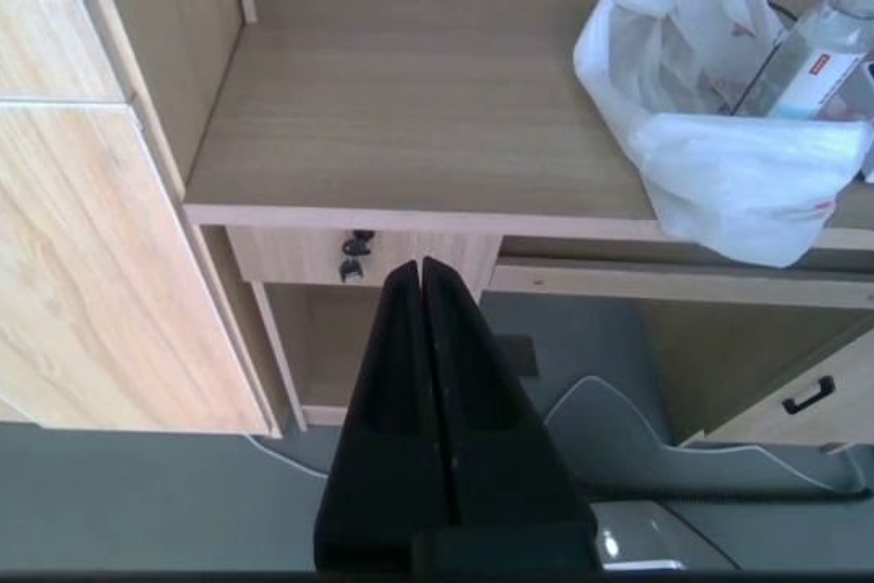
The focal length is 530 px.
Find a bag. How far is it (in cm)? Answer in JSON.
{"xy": [746, 177], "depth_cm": 41.3}
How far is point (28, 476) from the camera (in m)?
1.032
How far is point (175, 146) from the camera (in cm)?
47.4
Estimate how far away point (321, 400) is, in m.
0.981
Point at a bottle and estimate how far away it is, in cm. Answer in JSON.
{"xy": [837, 33], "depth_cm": 37.8}
